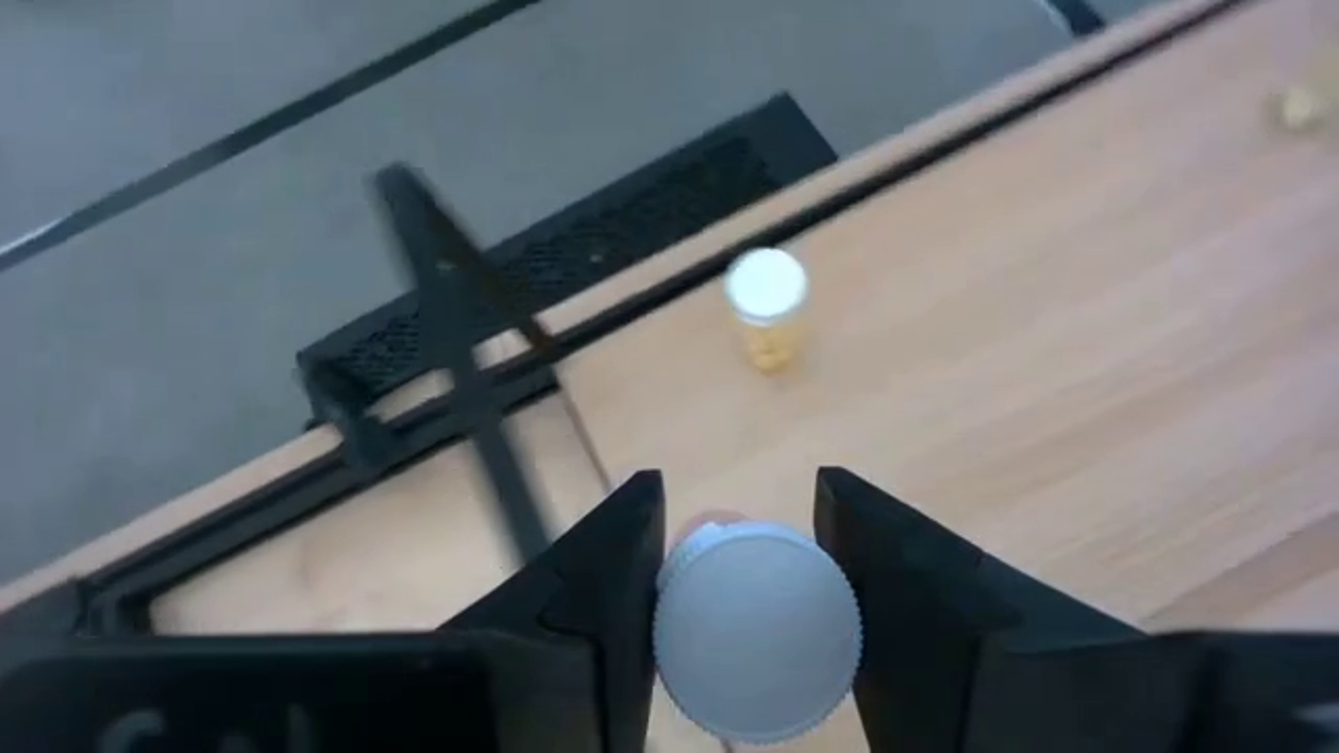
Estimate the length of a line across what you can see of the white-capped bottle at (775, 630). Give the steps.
Real size: about 2.4 cm
Edge pixels: (653, 630), (860, 630)
Apparent size = 860 - 653 = 207 px
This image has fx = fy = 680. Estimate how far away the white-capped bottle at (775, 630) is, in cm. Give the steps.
Distance = focal length * real size / apparent size = 680 * 2.4 / 207 = 7.9 cm
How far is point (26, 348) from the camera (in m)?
1.57
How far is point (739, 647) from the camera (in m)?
0.08
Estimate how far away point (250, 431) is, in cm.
138.8
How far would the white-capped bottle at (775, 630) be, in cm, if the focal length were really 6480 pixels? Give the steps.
Distance = focal length * real size / apparent size = 6480 * 2.4 / 207 = 75.1 cm
